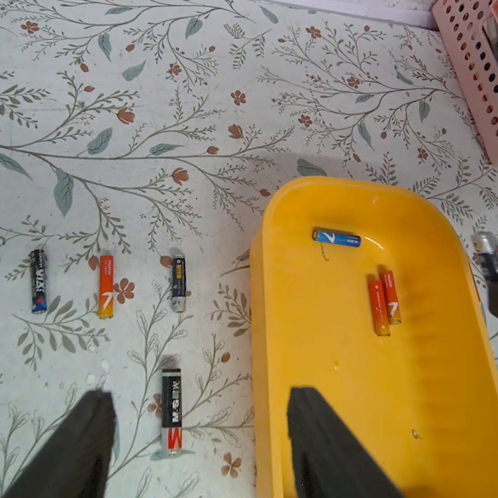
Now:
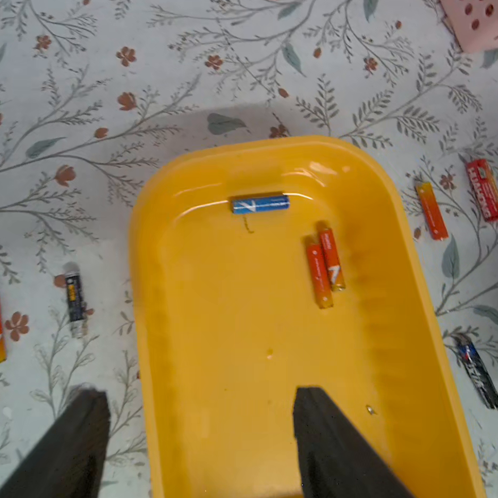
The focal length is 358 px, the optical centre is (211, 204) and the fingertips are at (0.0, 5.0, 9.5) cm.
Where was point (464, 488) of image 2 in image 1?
out of view
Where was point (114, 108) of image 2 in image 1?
[225, 134]
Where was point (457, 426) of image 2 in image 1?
out of view
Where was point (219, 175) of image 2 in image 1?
[321, 203]
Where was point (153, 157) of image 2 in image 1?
[252, 179]
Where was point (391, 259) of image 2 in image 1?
[453, 301]
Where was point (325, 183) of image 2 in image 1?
[392, 233]
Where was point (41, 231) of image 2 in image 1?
[155, 215]
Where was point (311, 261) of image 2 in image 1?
[373, 294]
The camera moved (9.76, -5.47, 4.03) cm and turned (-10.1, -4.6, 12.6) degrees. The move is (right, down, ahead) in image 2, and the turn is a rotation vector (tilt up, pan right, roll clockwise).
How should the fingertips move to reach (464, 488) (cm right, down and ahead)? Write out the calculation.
In image 1: out of view, so can't triangulate
Depth by eye ≈ 18.2 cm
Right of the camera ≈ 13.0 cm
Down from the camera ≈ 13.6 cm
Offset = (right, down, depth) − fingertips = (13.0, 13.6, 18.2) − (0.0, 5.0, 9.5) = (13.0, 8.6, 8.7) cm
Between the fingers? no
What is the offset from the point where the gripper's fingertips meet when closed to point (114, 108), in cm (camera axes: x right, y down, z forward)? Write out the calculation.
In image 1: (225, 134)
Lens distortion: small
With the camera's turn undone = (225, 134) rotated by (10.1, 4.6, -12.6) degrees = (232, 61)
Disparity in x = 232 − 114 = 118 px
Pixels from centre = 232 − 211 = 21 px
Depth = (focal length × move right − pixels from centre × move ahead) / disparity = (358 × 9.76 − 21 × 4.03) / 118 = (3494.08 − 84.63) / 118 = 3409.45 / 118 = 28.9 cm
Right of the camera ≈ -7.8 cm
Down from the camera ≈ -7.2 cm
Offset = (right, down, depth) − fingertips = (-7.8, -7.2, 28.9) − (0.0, 5.0, 9.5) = (-7.8, -12.2, 19.4) cm
Between the fingers? no
